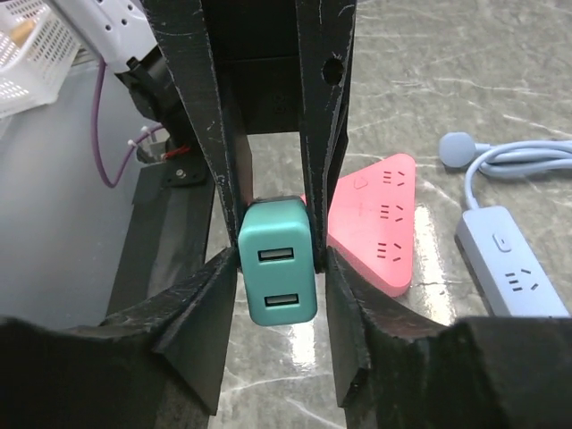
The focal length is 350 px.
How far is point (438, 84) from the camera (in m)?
0.459
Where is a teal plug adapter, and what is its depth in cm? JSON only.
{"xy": [274, 237], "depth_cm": 12.2}
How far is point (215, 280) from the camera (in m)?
0.106
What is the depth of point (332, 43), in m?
0.121
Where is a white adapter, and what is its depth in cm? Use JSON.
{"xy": [515, 283], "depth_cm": 28.6}
